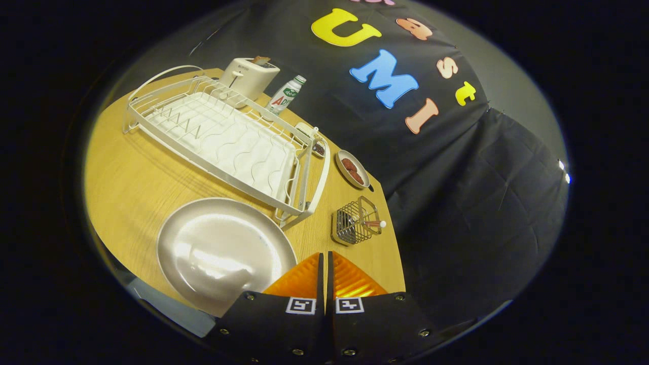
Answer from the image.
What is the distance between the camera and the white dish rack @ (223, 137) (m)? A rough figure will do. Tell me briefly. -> 0.27 m.
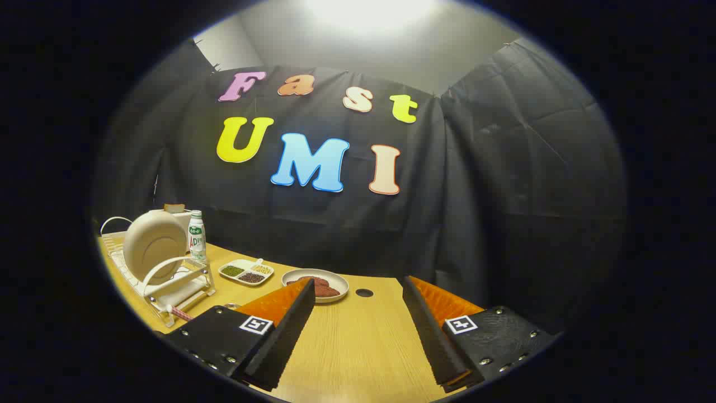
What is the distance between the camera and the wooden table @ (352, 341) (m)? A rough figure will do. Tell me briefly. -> 0.24 m.
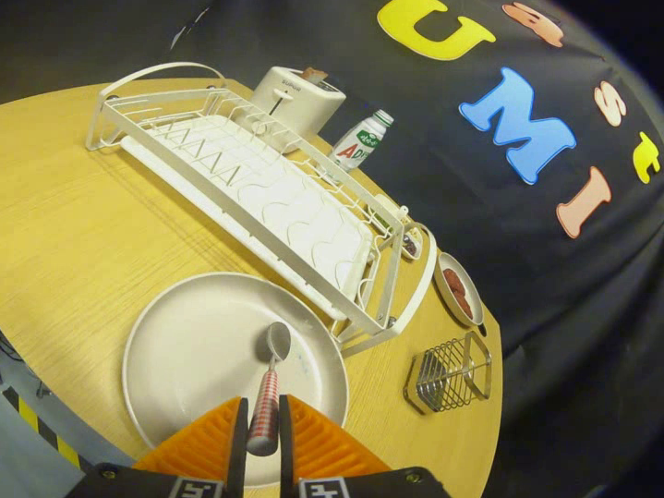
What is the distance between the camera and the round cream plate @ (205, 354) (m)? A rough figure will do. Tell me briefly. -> 0.20 m.
